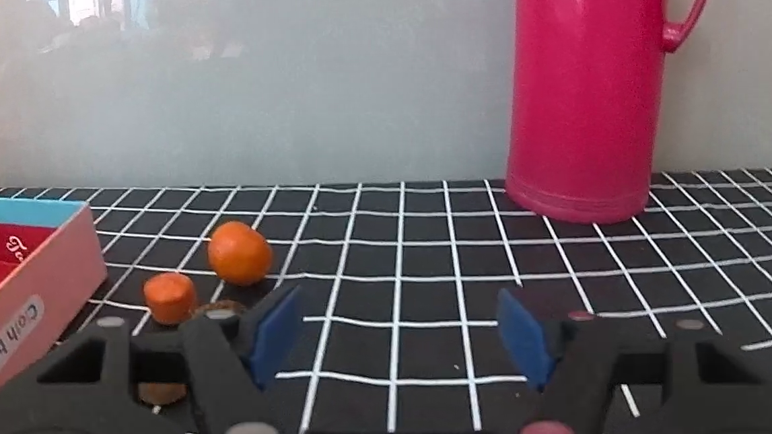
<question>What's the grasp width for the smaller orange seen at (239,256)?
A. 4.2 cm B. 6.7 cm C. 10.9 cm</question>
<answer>A</answer>
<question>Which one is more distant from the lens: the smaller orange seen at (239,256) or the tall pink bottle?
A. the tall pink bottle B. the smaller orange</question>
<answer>A</answer>
